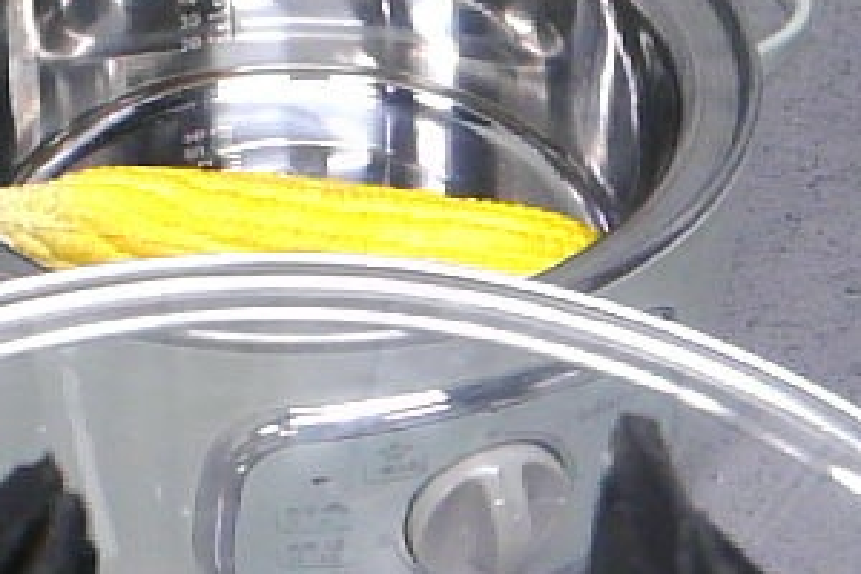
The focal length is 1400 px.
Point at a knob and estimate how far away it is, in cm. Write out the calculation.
Pixel: (486, 515)
Edge pixels: (410, 553), (567, 475)
Apparent span = sqrt((567 - 410)**2 + (553 - 475)**2) = 175 px
True span ~ 3.9 cm
Depth = focal length * true span / apparent span = 1400 * 3.9 / 175 = 31.2 cm
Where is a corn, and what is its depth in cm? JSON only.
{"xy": [101, 213], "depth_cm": 37.4}
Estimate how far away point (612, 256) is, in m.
0.300
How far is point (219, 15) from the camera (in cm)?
46.1
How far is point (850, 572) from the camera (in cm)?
40.3
